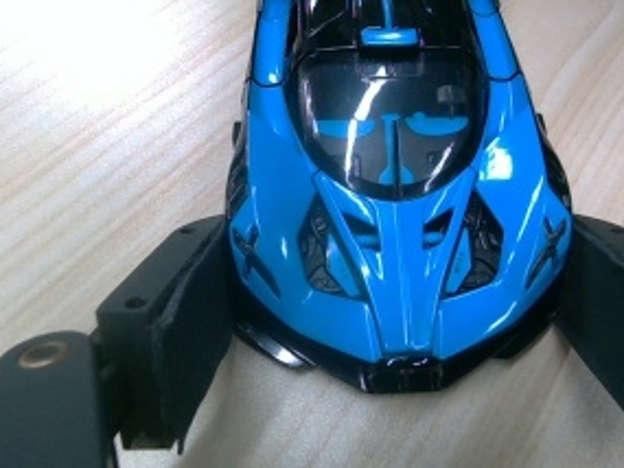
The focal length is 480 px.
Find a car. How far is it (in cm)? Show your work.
Location: (399, 202)
Endpoints: (230, 172), (563, 172)
Size in pixels = 563 - 230 = 333 px
Real size ≈ 6.1 cm
Depth = focal length * real size / size in pixels = 480 * 6.1 / 333 = 8.8 cm
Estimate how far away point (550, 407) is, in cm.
9.6
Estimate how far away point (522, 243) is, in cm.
8.0
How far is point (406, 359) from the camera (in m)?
0.076
